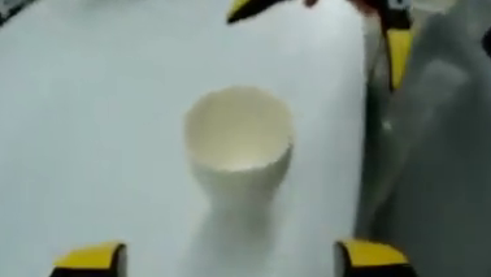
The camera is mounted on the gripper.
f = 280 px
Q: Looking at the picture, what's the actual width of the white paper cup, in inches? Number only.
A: 2.6
